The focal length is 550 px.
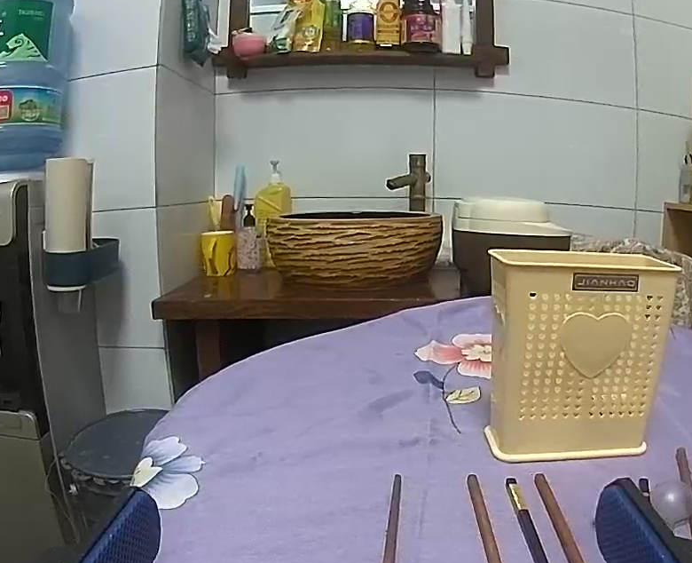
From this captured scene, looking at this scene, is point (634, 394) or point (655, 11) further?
point (655, 11)

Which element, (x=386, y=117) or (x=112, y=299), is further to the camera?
(x=386, y=117)

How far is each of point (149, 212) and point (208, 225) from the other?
0.331 meters

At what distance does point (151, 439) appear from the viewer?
43.1 centimetres

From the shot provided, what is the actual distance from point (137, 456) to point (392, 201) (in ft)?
2.978

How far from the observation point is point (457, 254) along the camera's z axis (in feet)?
3.393

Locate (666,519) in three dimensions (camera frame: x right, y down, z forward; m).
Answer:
(0.211, 0.153, 0.288)

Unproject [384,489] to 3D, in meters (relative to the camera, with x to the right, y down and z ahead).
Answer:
(0.026, 0.143, 0.356)

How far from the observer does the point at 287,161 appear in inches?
56.62

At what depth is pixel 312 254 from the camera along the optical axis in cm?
105.7

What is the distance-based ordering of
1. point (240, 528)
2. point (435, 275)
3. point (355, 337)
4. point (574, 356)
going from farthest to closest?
1. point (435, 275)
2. point (355, 337)
3. point (574, 356)
4. point (240, 528)

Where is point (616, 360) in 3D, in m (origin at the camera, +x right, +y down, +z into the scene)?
(0.201, 0.056, 0.368)

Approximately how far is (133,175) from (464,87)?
872 mm

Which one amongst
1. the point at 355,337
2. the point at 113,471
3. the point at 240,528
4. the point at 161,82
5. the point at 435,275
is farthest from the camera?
the point at 435,275

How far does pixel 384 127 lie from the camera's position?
1412 millimetres

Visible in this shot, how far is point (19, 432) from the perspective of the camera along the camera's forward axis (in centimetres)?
85.3

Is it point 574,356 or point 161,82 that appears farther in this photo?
point 161,82

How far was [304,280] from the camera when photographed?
1105mm

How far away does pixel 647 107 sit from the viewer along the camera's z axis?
4.438 feet

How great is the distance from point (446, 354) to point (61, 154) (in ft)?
2.938

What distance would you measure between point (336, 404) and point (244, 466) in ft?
0.445

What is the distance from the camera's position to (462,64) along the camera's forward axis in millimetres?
1336

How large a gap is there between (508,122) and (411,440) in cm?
118.0
